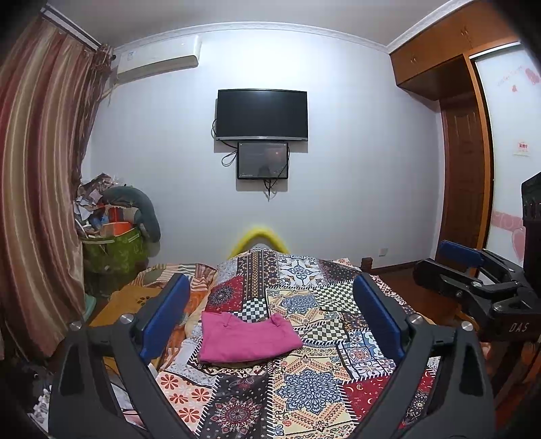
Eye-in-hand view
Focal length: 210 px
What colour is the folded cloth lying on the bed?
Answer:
Pink
does the point at (246, 339) sit closer to the lens than the patchwork quilt at (304, 371) does
Answer:
no
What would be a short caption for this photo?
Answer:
Bedroom seen past a gripper
need distance the point at (246, 339) to the patchwork quilt at (304, 371)
Answer:
approx. 0.6 feet
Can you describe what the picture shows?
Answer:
A black gripper with blue pads reaches toward a bed with a patterned cover, in a room with a curtain on the left, screens on the far wall and wooden cupboards on the right.
